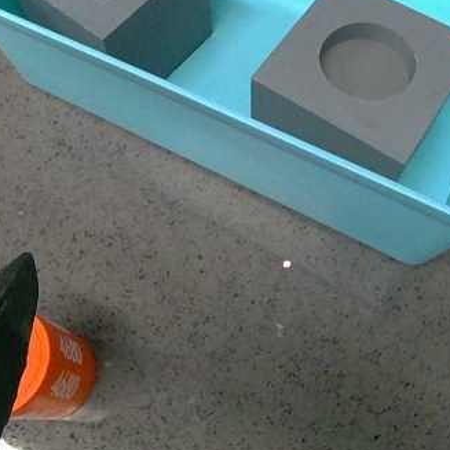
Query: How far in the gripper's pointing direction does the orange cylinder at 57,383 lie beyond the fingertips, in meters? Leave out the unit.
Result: 0.081
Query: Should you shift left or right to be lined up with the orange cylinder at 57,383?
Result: left
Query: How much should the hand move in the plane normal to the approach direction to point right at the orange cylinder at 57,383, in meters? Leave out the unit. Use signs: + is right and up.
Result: -0.074, -0.143
